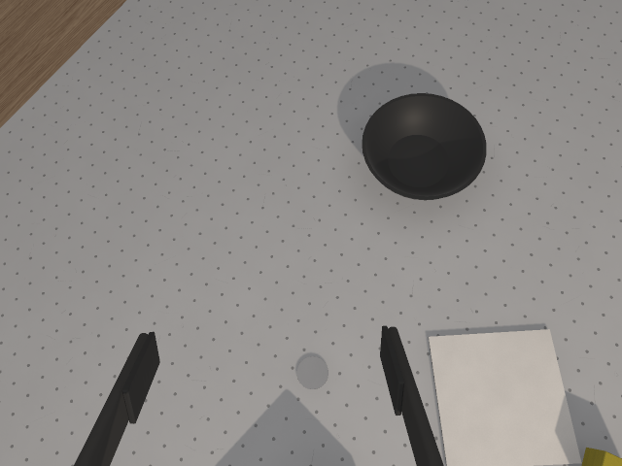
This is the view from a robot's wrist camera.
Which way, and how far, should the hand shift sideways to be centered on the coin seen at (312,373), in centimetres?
2.0 centimetres right
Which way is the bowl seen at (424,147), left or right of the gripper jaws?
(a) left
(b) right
(b) right
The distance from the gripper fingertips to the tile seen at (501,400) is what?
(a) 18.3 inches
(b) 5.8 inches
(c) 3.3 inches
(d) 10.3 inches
(d) 10.3 inches
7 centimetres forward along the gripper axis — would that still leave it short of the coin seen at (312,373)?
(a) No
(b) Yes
(b) Yes
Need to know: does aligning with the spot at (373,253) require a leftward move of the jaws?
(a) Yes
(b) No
(b) No
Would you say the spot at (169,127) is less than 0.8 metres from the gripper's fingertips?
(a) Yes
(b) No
(a) Yes
